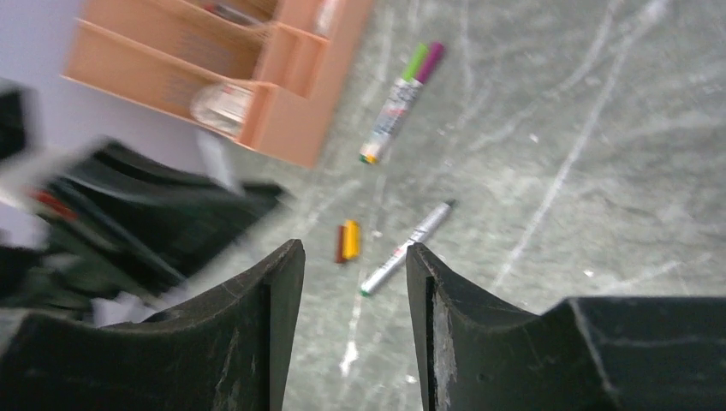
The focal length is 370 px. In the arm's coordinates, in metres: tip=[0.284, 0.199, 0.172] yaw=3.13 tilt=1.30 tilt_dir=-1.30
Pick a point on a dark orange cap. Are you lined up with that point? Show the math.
Dark orange cap: pixel (340, 245)
Going straight down, the gripper lands at: (533, 282)
Gap right in the image ≈ -0.204 m
Gap up in the image ≈ 0.056 m
Image right, in the arm's axes = (cos(yaw), sin(yaw)) = (cos(3.13), sin(3.13)) = (-1.000, 0.012)
Image up, in the arm's axes = (-sin(yaw), cos(yaw)) = (-0.012, -1.000)
Move = gap right × image right + gap up × image up = -0.204 × (-1.000, 0.012) + 0.056 × (-0.012, -1.000) = (0.203, -0.058) m
Goal = tip + move = (0.284, 0.199) + (0.203, -0.058) = (0.487, 0.141) m
Distance to move = √(0.203² + (-0.058)²) = 0.211 m
Lined up (within 0.02 m)? 0.211 ≥ 0.02, so no
